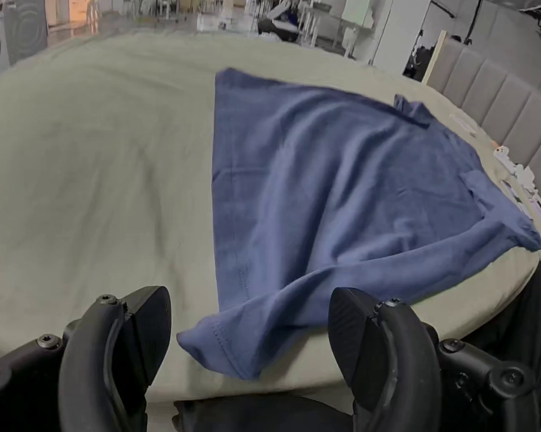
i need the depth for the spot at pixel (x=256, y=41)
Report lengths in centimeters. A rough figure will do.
68
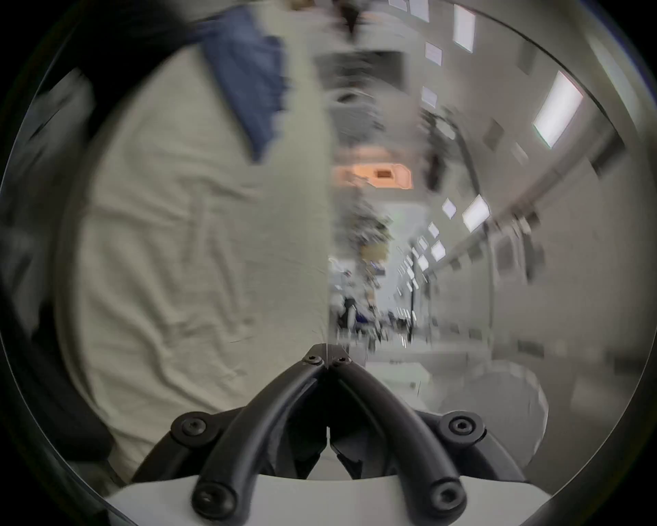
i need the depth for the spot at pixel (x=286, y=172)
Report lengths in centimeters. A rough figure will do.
33
